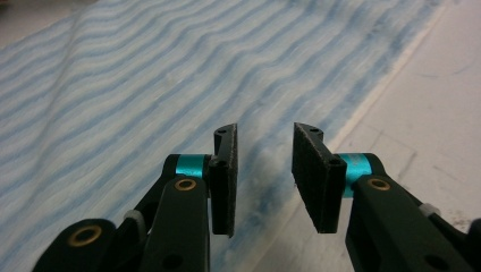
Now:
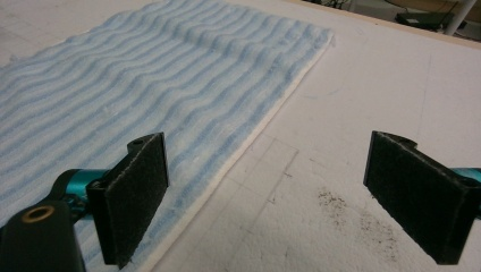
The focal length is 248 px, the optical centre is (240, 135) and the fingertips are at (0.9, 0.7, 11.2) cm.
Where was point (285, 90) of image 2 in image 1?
[393, 63]
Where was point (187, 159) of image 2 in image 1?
[270, 147]
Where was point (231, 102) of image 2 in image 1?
[321, 75]
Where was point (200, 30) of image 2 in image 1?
out of view
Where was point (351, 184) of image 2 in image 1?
out of view
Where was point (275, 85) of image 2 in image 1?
[378, 55]
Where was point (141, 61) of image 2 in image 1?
[206, 16]
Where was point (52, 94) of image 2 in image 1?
[109, 52]
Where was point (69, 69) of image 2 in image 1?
[128, 25]
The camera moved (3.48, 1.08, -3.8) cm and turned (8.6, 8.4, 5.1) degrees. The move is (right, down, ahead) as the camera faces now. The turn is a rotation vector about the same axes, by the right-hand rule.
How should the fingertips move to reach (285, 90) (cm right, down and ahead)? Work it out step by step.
In image 1: (393, 63)
Lens distortion: small
Corrected for the turn = (393, 63) rotated by (-8.6, -8.4, -5.1) degrees = (338, 95)
Parallax in x = 338 - 285 = 53 px
Pixels from centre = 338 - 240 = 98 px
Depth = (focal length · move right - pixels from centre · move ahead) / parallax = (248 · 3.48 - 98 · (-3.8)) / 53 = (863.04 - (-372.4)) / 53 = 1235.44 / 53 = 23.3 cm
Right of the camera = (x - centre x) · depth / focal length = (285 - 240) · 23.3 / 248 = 4.2 cm
Down from the camera = (y - centre y) · depth / focal length = (90 - 135) · 23.3 / 248 = -4.2 cm
Offset = (right, down, depth) - fingertips = (4.2, -4.2, 23.3) - (0.9, 0.7, 11.2) = (3.3, -4.9, 12.1) cm
Is that point where the fingertips would close? no
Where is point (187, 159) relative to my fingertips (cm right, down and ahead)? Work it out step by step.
In image 1: (270, 147)
Lens distortion: small
Corrected for the turn = (270, 147) rotated by (-8.6, -8.4, -5.1) degrees = (236, 184)
Parallax in x = 236 - 187 = 49 px
Pixels from centre = 236 - 240 = -4 px
Depth = (focal length · move right - pixels from centre · move ahead) / parallax = (248 · 3.48 - (-4) · (-3.8)) / 49 = (863.04 - 15.2) / 49 = 847.84 / 49 = 17.3 cm
Right of the camera = (x - centre x) · depth / focal length = (187 - 240) · 17.3 / 248 = -3.7 cm
Down from the camera = (y - centre y) · depth / focal length = (159 - 135) · 17.3 / 248 = 1.7 cm
Offset = (right, down, depth) - fingertips = (-3.7, 1.7, 17.3) - (0.9, 0.7, 11.2) = (-4.6, 1.0, 6.1) cm
Is that point where the fingertips would close? no
